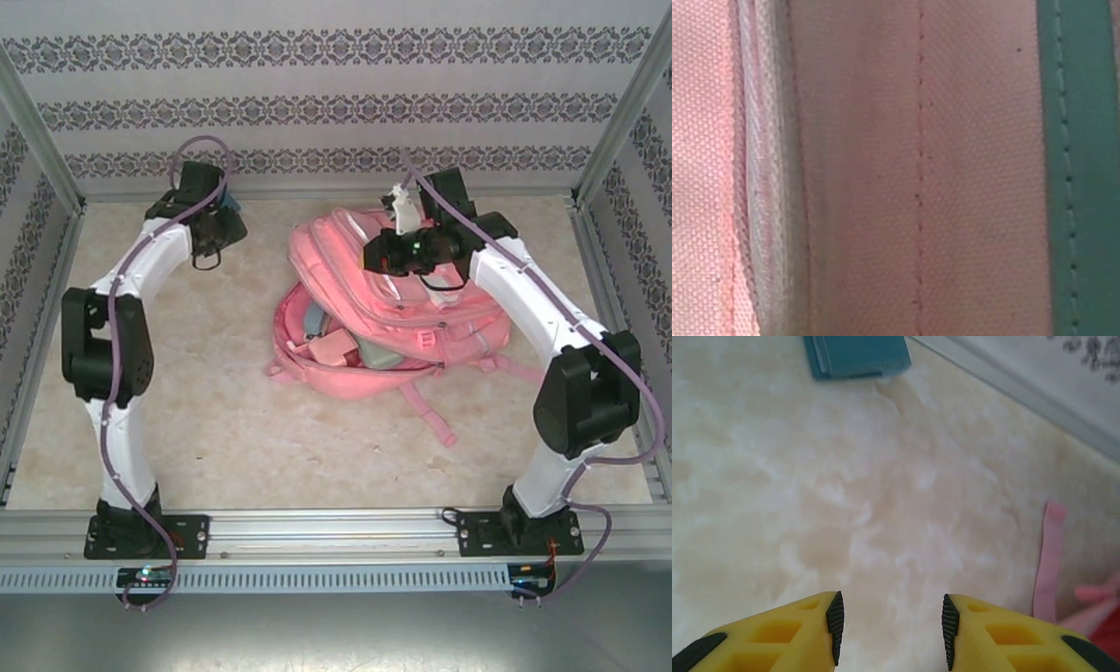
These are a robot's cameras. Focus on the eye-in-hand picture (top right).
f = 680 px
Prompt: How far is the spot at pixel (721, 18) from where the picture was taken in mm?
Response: 117 mm.

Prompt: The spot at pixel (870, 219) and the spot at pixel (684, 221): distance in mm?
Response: 33 mm.

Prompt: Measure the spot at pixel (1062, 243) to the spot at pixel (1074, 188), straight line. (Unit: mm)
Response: 9 mm.

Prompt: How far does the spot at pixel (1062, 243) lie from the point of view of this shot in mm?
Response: 107 mm.

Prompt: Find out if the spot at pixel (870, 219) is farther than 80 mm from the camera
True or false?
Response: True.

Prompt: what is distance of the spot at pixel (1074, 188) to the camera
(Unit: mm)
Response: 108 mm.

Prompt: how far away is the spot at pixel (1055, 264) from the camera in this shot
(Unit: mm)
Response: 106 mm.

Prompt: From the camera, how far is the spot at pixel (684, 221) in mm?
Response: 113 mm.

